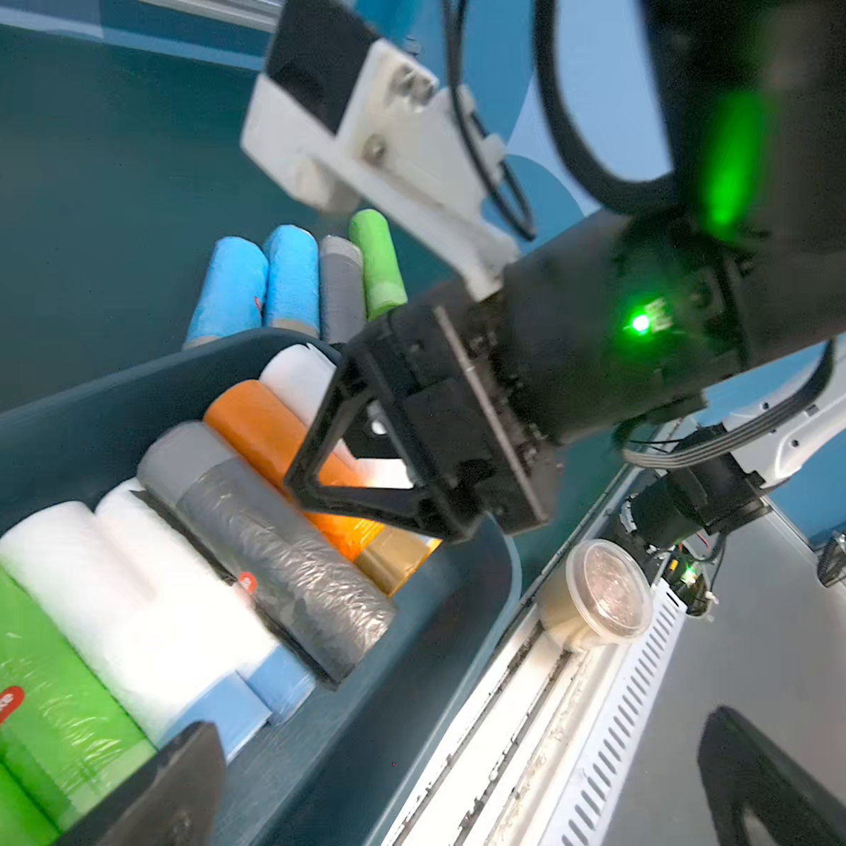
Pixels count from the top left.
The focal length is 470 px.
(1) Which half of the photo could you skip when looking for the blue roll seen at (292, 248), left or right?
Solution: Right.
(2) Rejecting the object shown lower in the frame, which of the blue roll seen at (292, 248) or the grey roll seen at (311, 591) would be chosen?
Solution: The blue roll.
